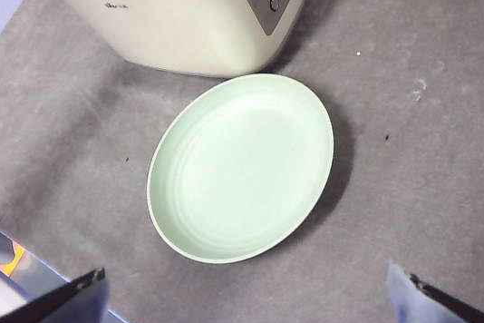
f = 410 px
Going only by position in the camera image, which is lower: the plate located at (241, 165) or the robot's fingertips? The robot's fingertips.
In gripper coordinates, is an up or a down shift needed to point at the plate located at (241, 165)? down
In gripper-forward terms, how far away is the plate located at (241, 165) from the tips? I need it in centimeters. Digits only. 28.1
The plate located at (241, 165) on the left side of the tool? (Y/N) Y.
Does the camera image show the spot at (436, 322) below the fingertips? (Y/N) Y.
